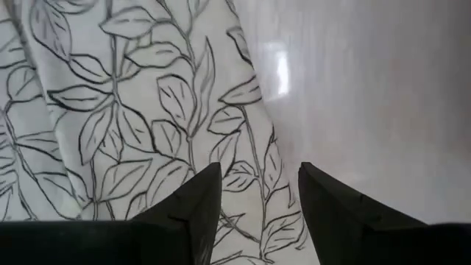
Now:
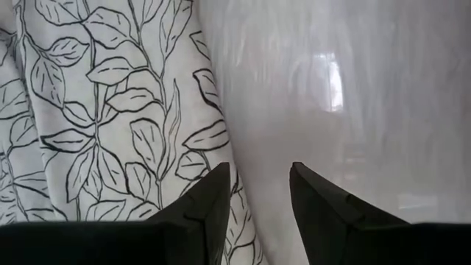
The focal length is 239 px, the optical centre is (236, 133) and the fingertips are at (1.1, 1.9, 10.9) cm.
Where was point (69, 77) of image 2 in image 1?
[76, 26]
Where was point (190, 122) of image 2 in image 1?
[229, 77]
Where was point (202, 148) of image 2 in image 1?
[242, 102]
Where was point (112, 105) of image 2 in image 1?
[133, 60]
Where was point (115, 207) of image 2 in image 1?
[140, 167]
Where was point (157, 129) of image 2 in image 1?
[186, 85]
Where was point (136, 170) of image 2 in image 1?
[164, 128]
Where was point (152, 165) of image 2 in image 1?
[182, 122]
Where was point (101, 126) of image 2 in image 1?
[121, 83]
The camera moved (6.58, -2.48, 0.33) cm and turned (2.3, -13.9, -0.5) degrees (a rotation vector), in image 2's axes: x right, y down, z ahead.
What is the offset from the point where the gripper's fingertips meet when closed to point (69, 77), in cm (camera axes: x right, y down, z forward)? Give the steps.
In image 1: (76, 26)
Lens distortion: small
With the camera's turn undone = (76, 26) rotated by (-2.3, 13.9, 0.5) degrees = (152, 48)
Disparity in x = 152 - 69 = 83 px
Pixels from centre = 152 - 236 = -84 px
Depth = (focal length * move right - pixels from centre * move ahead) / disparity = (239 * 6.58 - (-84) * 0.33) / 83 = (1572.62 - (-27.72)) / 83 = 1600.34 / 83 = 19.3 cm
Right of the camera = (x - centre x) * depth / focal length = (69 - 236) * 19.3 / 239 = -13.5 cm
Down from the camera = (y - centre y) * depth / focal length = (77 - 133) * 19.3 / 239 = -4.5 cm
From the fingertips = (right, down, depth) - fingertips = (-13.5, -4.5, 19.3) - (1.1, 1.9, 10.9) = (-14.6, -6.4, 8.4) cm
Would closing now pinch that exact spot? no
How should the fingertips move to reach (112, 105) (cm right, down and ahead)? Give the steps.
In image 1: (133, 60)
Lens distortion: small
With the camera's turn undone = (133, 60) rotated by (-2.3, 13.9, 0.5) degrees = (198, 74)
Disparity in x = 198 - 112 = 86 px
Pixels from centre = 198 - 236 = -38 px
Depth = (focal length * move right - pixels from centre * move ahead) / disparity = (239 * 6.58 - (-38) * 0.33) / 86 = (1572.62 - (-12.54)) / 86 = 1585.16 / 86 = 18.4 cm
Right of the camera = (x - centre x) * depth / focal length = (112 - 236) * 18.4 / 239 = -9.5 cm
Down from the camera = (y - centre y) * depth / focal length = (105 - 133) * 18.4 / 239 = -2.2 cm
From the fingertips = (right, down, depth) - fingertips = (-9.5, -2.2, 18.4) - (1.1, 1.9, 10.9) = (-10.6, -4.1, 7.5) cm
Would closing now pinch that exact spot? no
